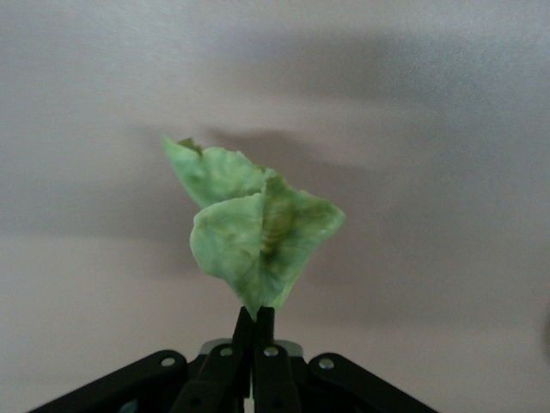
1. How much depth separates pixel x=276, y=299 from pixel x=152, y=258 (inches)?
about 4.1 inches
2. Which is closer to where the photo was taken from, pixel x=170, y=399 or pixel x=242, y=229?
pixel x=170, y=399
3. Taking depth into account, what's the distance between pixel x=152, y=258 and pixel x=119, y=249 (inches)?
about 1.0 inches
4. Looking at this photo, what's the depth of pixel x=35, y=273 (inches)?
about 10.4 inches
5. Report the point-to-point distance between pixel x=276, y=299 and pixel x=242, y=229. (Unit: inches)
about 1.5 inches
6. Please report the distance between the lens and pixel x=119, y=249. (Unit: inches)
about 10.2 inches
7. In this picture, how far from the camera is pixel x=0, y=163 (inches)?
about 8.8 inches
